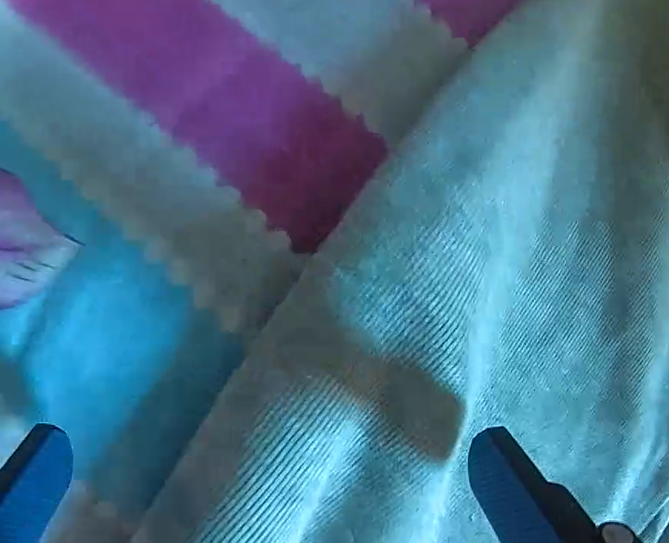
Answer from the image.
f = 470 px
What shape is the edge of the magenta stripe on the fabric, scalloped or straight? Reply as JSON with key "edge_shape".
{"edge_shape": "scalloped"}
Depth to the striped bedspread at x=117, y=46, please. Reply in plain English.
About 4.0 inches.
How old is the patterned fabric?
Can't tell the fabric's age from a photo.
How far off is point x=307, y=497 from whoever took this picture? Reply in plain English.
Around 3.4 inches.
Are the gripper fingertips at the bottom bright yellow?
No, they're blue with black edges.
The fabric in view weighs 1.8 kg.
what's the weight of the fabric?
1.8 kg
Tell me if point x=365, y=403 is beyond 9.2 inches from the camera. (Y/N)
N
